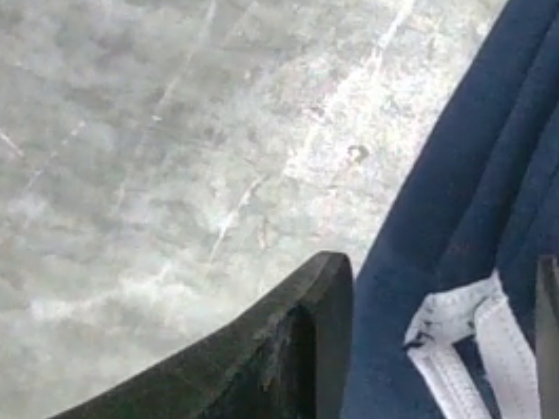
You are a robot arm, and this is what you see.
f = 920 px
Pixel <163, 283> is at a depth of 20 cm.
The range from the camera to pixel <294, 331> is 12 cm.
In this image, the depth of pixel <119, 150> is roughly 20 cm.
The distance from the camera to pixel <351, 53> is 17 cm.
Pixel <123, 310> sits 21 cm from the camera.
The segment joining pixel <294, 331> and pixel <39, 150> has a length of 11 cm.
